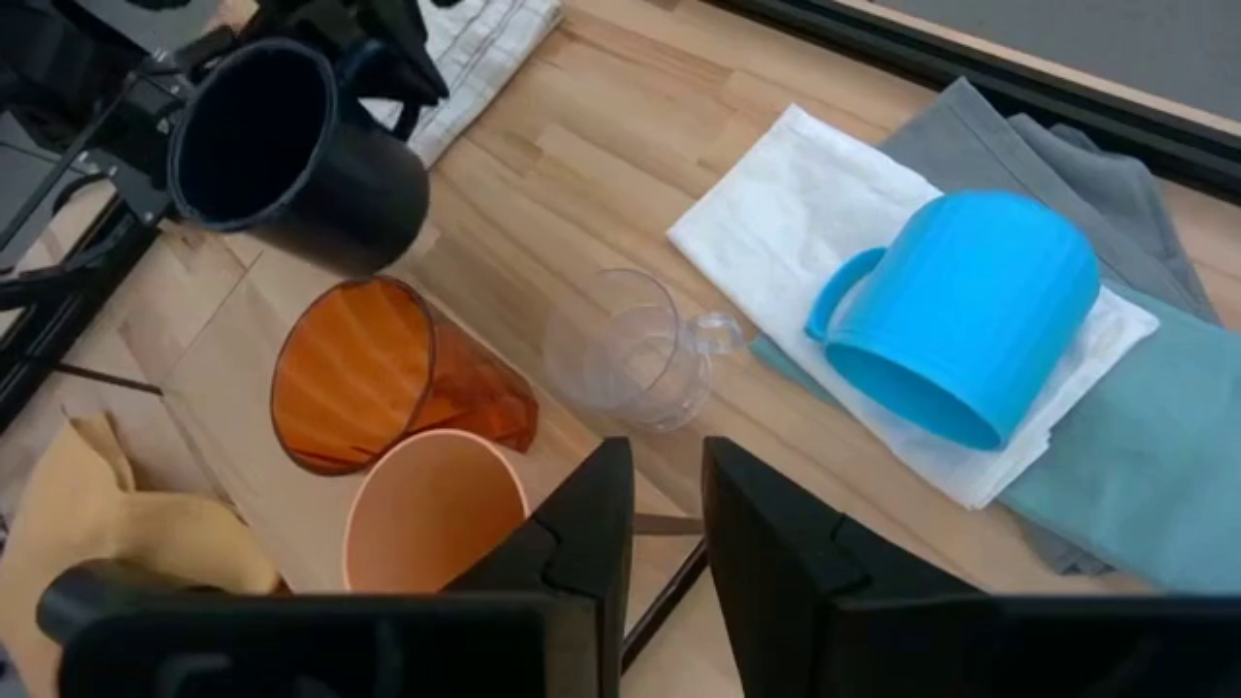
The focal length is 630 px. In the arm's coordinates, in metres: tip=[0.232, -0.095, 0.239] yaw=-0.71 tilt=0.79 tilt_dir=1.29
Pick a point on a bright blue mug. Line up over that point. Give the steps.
Bright blue mug: at (970, 309)
Going straight down, the gripper lands at: (821, 536)
Gap right in the picture: about 0.073 m
Gap up in the picture: about 0.077 m
Picture right, in the arm's axes = (cos(yaw), sin(yaw)) = (cos(-0.71), sin(-0.71)) = (0.758, -0.652)
Picture up, in the arm's axes = (-sin(yaw), cos(yaw)) = (0.652, 0.758)
Move = gap right * picture right + gap up * picture up = 0.073 * (0.758, -0.652) + 0.077 * (0.652, 0.758) = (0.106, 0.011) m
Target = tip + move = (0.232, -0.095) + (0.106, 0.011) = (0.338, -0.084) m
Distance to move = sqrt(0.106^2 + 0.011^2) = 0.107 m
Already lined up (within 0.02 m)? 0.107 >= 0.02, so no
